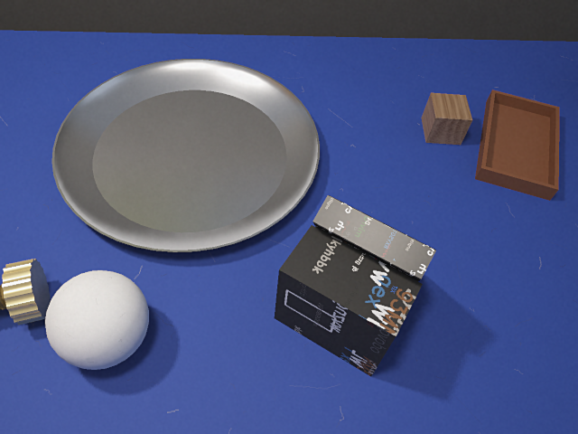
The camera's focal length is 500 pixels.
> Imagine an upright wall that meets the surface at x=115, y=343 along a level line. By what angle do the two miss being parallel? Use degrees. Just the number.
27
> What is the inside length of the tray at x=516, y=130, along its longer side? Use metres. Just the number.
0.10
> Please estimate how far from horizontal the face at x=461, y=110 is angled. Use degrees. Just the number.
0
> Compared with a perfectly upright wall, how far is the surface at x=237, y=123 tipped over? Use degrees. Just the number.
90
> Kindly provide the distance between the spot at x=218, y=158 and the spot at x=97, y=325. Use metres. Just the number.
0.18
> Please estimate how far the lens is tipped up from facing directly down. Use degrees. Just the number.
36
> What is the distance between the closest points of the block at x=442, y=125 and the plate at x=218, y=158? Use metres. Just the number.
0.10
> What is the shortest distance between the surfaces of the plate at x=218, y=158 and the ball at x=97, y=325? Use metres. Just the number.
0.03
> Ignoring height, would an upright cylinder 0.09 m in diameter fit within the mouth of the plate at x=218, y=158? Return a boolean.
True
